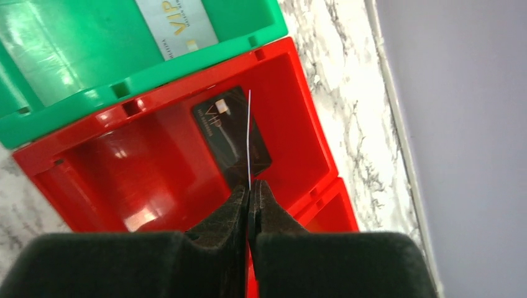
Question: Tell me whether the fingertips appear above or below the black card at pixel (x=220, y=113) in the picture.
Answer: below

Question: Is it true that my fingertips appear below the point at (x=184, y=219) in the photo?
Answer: no

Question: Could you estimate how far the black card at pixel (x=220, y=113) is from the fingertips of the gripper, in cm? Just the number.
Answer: 11.2

